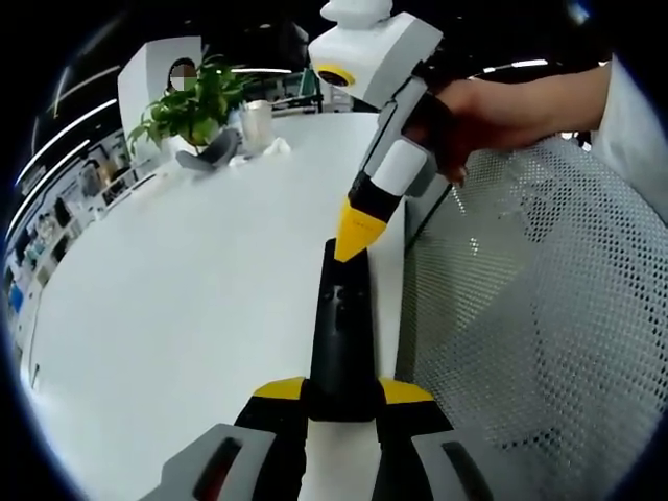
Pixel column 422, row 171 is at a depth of 11 cm.
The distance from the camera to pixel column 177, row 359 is 12 cm.
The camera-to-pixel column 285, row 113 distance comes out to 198 cm.
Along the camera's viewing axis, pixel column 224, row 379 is 12 cm out.
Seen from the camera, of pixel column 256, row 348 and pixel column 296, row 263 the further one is pixel column 296, row 263.
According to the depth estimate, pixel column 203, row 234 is 24 cm from the camera.
